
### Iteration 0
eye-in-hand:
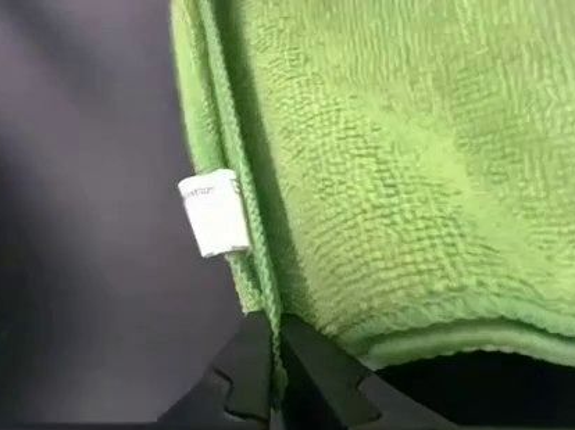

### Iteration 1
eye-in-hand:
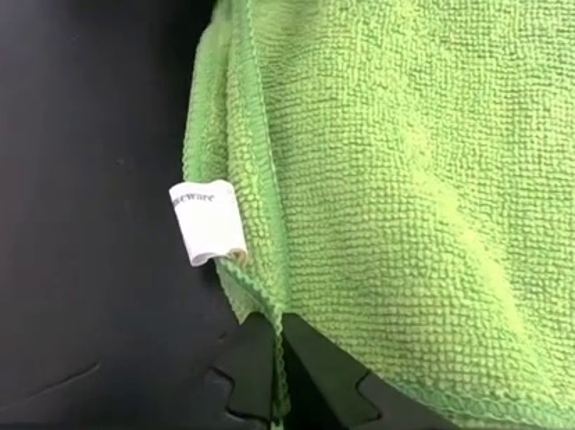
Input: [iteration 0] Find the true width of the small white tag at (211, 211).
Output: 1.4 cm.
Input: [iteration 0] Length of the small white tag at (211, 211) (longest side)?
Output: 2.1 cm.
